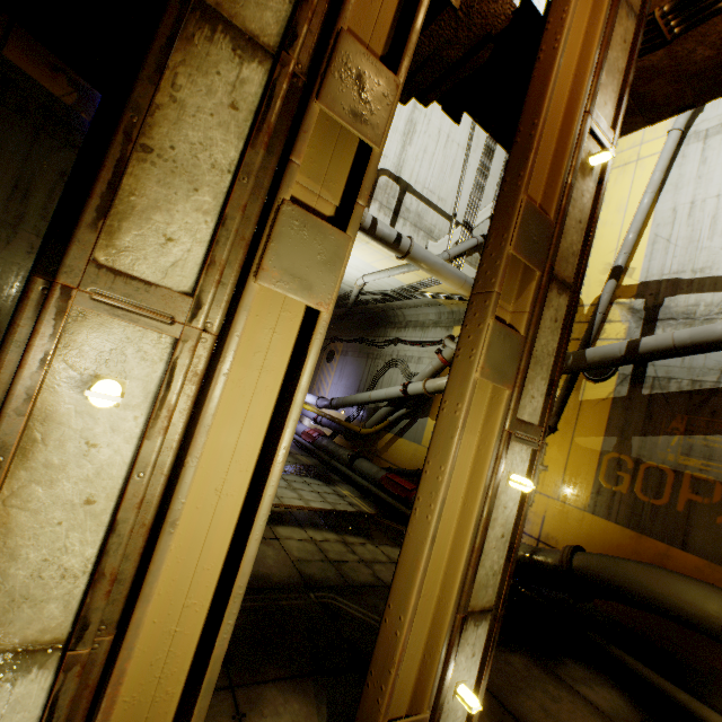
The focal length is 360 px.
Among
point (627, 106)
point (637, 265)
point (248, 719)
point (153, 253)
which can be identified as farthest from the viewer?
point (637, 265)

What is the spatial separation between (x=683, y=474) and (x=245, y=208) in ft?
29.4

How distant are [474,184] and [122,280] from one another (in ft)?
36.1

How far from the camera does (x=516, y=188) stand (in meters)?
2.93

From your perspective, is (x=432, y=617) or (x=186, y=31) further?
(x=432, y=617)

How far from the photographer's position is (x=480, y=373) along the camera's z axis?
2.73 meters

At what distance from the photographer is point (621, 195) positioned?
31.4 ft

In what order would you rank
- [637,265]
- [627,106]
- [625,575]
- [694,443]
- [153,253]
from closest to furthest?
[153,253], [627,106], [625,575], [694,443], [637,265]

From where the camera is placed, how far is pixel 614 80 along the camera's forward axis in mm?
3605

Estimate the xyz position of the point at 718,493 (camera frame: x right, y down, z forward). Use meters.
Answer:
(6.38, 2.37, 6.45)

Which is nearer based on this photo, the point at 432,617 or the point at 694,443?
the point at 432,617

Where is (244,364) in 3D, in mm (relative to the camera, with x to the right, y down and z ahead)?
(-651, 22, 2012)

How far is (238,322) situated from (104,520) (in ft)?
3.58

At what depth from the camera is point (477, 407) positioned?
9.90ft

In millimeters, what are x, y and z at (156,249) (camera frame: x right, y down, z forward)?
(-954, -518, 1682)

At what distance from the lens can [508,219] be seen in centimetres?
290

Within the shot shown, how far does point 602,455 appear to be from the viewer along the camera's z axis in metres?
8.10

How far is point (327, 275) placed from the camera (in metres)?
2.04

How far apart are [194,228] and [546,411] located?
123 inches

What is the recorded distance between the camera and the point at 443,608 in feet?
9.23

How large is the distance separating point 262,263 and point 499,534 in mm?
2921

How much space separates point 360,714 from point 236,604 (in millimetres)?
1610

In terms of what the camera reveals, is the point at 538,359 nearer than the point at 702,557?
Yes
